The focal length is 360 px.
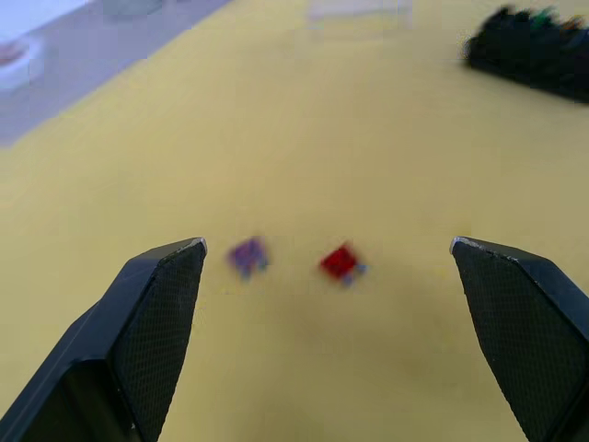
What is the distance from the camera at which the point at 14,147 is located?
313 millimetres

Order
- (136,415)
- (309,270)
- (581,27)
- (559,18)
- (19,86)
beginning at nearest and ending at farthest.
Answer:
1. (136,415)
2. (309,270)
3. (581,27)
4. (559,18)
5. (19,86)

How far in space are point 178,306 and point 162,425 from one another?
0.024 meters

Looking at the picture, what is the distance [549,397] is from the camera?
6.3 centimetres

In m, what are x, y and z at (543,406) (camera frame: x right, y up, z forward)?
(0.046, -0.034, 0.064)

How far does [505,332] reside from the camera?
0.248 ft

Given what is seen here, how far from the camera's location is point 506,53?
250 mm

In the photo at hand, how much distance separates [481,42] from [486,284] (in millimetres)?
245

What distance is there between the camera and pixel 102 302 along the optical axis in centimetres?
6.3

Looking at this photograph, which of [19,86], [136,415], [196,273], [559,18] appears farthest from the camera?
[19,86]

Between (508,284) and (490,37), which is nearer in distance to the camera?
(508,284)

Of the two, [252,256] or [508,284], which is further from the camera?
[252,256]

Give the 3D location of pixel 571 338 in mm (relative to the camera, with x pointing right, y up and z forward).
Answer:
(47, -20, 59)

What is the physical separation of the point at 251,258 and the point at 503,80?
0.779 ft

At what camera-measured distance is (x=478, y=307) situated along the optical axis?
0.088 meters

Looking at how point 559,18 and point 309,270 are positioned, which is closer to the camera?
point 309,270

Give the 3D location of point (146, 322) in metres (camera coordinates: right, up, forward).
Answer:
(-0.026, -0.019, 0.065)

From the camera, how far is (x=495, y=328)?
7.9cm

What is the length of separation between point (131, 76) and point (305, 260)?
0.306 m

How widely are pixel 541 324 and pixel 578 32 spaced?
26.5cm

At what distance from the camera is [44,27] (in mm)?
515

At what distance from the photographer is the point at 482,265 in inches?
3.42

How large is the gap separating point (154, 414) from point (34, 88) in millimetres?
468
